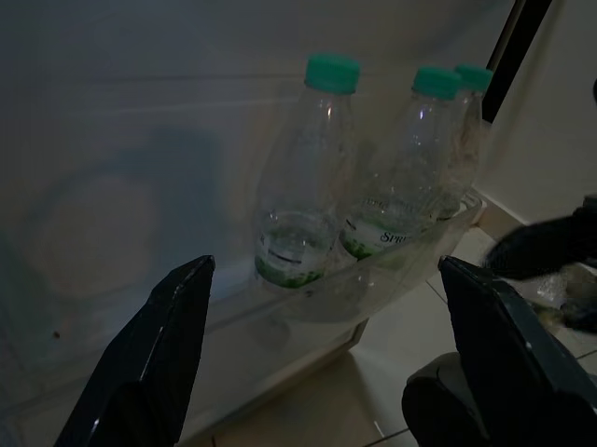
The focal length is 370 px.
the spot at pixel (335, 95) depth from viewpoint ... 7.7 in
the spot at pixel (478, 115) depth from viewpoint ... 10.7 in
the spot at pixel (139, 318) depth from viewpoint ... 3.0 in
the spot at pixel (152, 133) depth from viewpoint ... 9.2 in
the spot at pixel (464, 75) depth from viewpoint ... 10.2 in
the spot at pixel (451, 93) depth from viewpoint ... 8.8 in
